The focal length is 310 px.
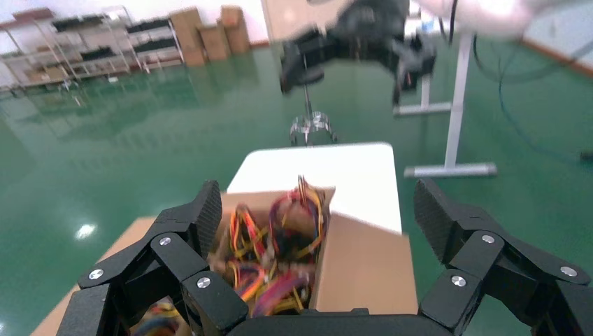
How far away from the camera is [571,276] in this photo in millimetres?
87

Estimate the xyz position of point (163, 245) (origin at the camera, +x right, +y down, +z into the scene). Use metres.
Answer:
(-0.045, 0.025, 0.103)

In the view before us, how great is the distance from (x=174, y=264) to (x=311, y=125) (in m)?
2.41

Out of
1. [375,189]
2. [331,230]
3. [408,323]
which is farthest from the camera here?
[375,189]

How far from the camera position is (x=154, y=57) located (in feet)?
16.70

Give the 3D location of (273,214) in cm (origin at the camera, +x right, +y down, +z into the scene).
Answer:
(-4.0, 7.0, 49.8)

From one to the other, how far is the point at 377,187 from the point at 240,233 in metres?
0.57

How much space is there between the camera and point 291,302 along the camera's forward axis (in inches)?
15.47

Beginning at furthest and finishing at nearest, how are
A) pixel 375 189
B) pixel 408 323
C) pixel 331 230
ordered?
1. pixel 375 189
2. pixel 331 230
3. pixel 408 323

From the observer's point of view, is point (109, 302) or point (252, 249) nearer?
point (109, 302)

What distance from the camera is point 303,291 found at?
1.319 ft

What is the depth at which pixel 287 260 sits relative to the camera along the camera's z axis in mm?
483

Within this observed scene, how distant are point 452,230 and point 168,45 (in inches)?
226.44

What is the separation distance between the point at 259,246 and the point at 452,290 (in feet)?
1.34

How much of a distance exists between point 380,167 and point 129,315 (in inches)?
38.88

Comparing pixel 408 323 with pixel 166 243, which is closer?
pixel 408 323

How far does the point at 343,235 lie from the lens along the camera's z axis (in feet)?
1.47

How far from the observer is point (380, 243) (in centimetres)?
45.2

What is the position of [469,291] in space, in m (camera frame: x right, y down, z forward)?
(0.046, 0.032, 0.080)

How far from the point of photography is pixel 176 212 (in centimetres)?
12.5

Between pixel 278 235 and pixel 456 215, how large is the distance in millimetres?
391

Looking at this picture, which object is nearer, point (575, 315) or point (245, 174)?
point (575, 315)

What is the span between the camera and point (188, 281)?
3.41 inches
